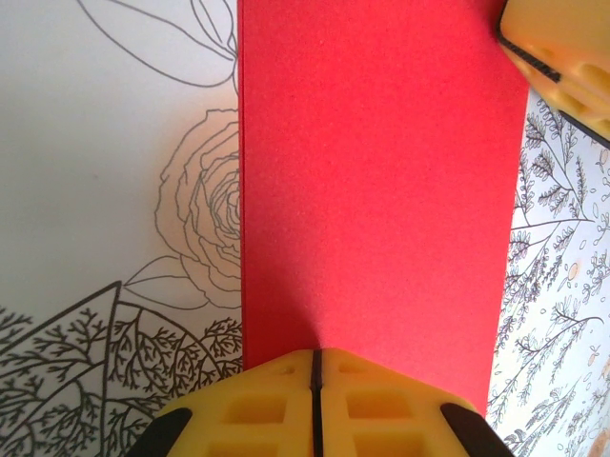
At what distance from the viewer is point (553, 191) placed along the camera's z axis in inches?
5.80

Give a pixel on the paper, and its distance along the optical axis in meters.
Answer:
[381, 190], 0.091 meters

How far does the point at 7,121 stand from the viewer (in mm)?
51

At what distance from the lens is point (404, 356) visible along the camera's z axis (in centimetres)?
11.1

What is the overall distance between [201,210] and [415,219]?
58 millimetres

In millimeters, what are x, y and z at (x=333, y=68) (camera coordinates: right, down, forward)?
(5, -33, 76)

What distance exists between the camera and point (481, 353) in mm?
139

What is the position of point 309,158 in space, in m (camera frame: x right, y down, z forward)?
(0.000, -0.015, 0.078)

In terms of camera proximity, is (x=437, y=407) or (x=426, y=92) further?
(x=426, y=92)

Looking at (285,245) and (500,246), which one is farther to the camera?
(500,246)

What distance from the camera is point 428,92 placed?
9.2cm

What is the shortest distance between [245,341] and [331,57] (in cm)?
6.3

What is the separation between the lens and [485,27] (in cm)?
9.8

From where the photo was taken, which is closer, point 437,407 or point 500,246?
point 437,407

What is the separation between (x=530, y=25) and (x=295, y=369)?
0.311 feet

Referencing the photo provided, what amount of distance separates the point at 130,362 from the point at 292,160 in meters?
0.049

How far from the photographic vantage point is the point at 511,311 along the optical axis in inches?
5.93

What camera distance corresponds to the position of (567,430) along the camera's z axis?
0.231 metres
